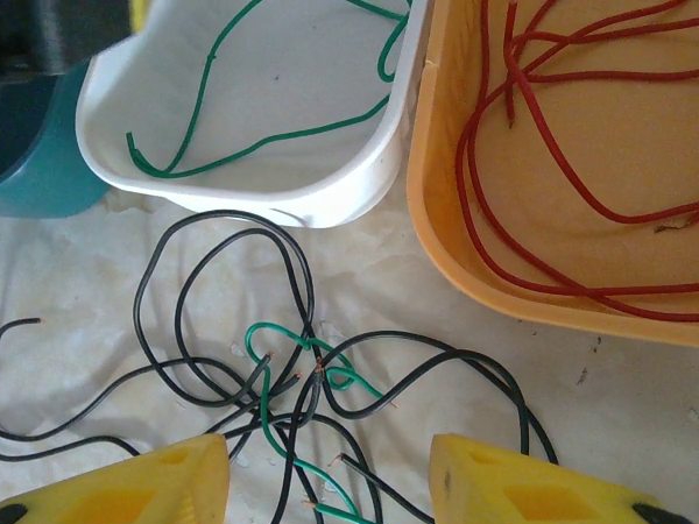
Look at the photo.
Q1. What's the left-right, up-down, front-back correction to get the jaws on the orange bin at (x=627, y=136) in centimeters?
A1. right: 13.5 cm, up: 4.4 cm and forward: 14.3 cm

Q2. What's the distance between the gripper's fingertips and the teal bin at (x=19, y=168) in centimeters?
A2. 22.4 cm

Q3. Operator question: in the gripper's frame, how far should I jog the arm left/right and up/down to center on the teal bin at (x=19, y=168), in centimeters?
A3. left: 15.4 cm and up: 2.6 cm

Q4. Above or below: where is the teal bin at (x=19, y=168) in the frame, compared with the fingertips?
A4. above

